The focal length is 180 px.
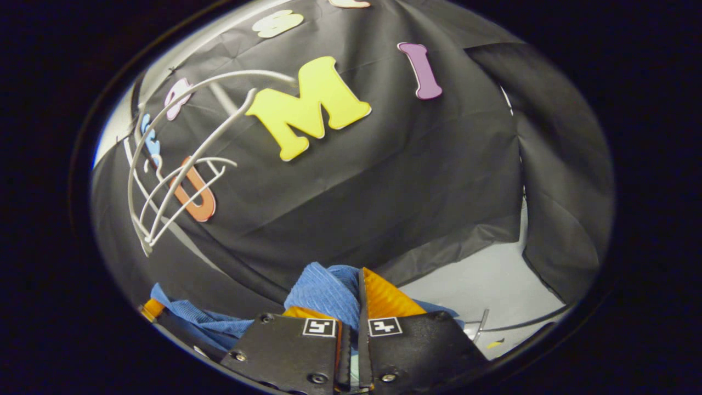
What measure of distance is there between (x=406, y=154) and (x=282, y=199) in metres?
0.490

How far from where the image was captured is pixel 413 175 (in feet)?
2.152

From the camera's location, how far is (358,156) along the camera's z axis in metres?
0.560

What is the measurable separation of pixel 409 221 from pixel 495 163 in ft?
1.820

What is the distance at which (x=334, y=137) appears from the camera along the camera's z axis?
0.514 metres

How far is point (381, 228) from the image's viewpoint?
79.6 centimetres

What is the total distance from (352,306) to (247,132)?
607 millimetres

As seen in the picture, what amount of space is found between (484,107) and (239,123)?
0.928 metres

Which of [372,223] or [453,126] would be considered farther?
[372,223]

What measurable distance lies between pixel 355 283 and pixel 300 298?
45 millimetres

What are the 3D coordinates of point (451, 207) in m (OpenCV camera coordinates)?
(0.523, 0.031, 0.826)

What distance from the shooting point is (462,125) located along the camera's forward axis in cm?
53.8

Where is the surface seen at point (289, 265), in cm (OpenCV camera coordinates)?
(-32.3, 37.0, 80.1)

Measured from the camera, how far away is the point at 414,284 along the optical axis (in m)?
1.068

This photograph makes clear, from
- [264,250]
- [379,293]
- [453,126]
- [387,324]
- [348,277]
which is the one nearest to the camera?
[387,324]

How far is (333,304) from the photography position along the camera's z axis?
0.080 meters

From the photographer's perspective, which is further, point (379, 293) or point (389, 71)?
point (389, 71)

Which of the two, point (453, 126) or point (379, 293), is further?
point (453, 126)

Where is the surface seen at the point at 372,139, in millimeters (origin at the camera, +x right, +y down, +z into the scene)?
(63, -229, 528)

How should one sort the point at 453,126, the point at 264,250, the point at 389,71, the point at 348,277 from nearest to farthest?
1. the point at 348,277
2. the point at 389,71
3. the point at 453,126
4. the point at 264,250

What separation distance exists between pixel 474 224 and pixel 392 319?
1.189 m

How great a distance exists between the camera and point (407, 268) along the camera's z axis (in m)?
1.071

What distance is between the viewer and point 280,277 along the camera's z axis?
2.761 feet
